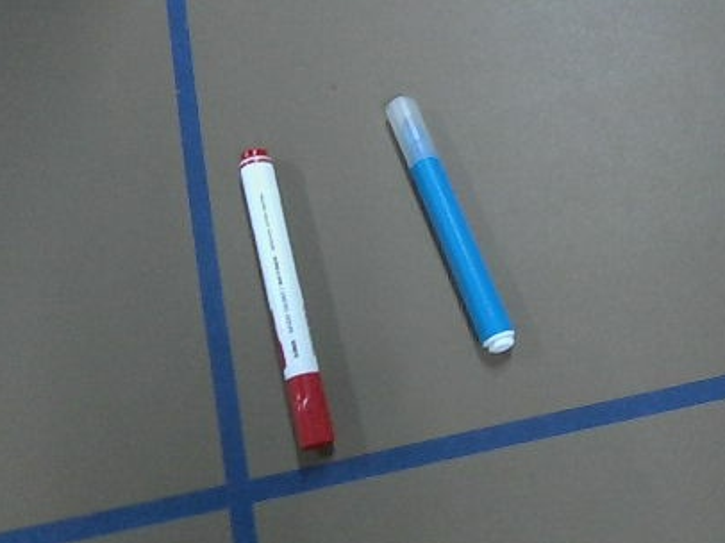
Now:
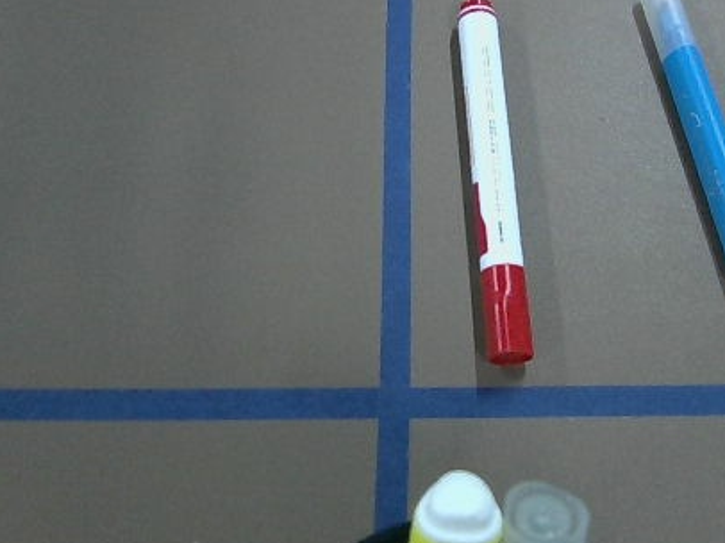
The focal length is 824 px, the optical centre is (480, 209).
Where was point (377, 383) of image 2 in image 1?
[224, 481]
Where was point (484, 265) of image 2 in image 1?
[287, 377]
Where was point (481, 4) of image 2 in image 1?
[256, 155]
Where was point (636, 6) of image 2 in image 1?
[386, 122]
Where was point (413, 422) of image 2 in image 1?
[256, 505]
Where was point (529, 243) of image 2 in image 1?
[322, 349]
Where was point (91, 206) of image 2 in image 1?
out of view
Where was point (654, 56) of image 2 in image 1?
[405, 164]
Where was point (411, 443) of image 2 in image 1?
[257, 522]
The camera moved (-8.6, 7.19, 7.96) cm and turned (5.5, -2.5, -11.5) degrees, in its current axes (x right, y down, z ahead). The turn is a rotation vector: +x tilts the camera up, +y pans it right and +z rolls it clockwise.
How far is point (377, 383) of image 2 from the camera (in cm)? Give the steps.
In image 1: (224, 481)
Lens distortion: small
Corrected for the turn = (224, 481) rotated by (-5.5, 2.5, 11.5) degrees = (197, 512)
Parallax in x = 197 − 377 = -180 px
Pixels from centre = 197 − 480 = -283 px
Depth = (focal length × move right − pixels from centre × move ahead) / parallax = (824 × (-8.6) − (-283) × 7.96) / (-180) = (-7086.4 − (-2252.68)) / (-180) = -4833.72 / (-180) = 26.9 cm
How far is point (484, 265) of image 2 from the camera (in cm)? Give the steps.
In image 1: (287, 377)
Lens distortion: small
Corrected for the turn = (287, 377) rotated by (-5.5, 2.5, 11.5) degrees = (283, 419)
Parallax in x = 283 − 484 = -201 px
Pixels from centre = 283 − 480 = -197 px
Depth = (focal length × move right − pixels from centre × move ahead) / parallax = (824 × (-8.6) − (-197) × 7.96) / (-201) = (-7086.4 − (-1568.12)) / (-201) = -5518.28 / (-201) = 27.5 cm
